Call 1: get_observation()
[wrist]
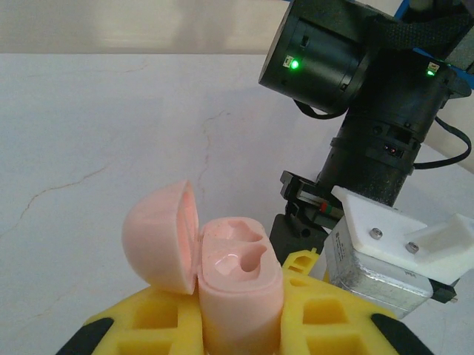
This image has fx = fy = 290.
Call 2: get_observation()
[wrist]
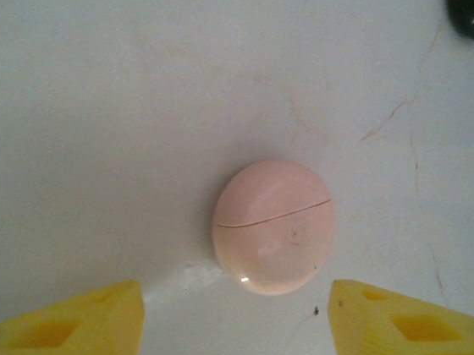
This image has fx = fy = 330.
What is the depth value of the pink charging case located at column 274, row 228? 11.3 cm.
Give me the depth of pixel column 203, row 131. 11.7 cm.
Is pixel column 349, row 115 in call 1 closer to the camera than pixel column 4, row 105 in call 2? No.
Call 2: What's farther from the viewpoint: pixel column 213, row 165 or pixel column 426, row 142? Pixel column 426, row 142.
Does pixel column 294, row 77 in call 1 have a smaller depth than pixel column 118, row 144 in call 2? No.
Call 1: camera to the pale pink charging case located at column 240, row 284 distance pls 6.3 cm.
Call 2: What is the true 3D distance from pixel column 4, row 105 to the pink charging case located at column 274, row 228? 8.8 cm.
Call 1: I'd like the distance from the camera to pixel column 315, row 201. 19.6 cm.
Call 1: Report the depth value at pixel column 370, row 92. 19.5 cm.
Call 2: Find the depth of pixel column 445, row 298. 20.5 cm.
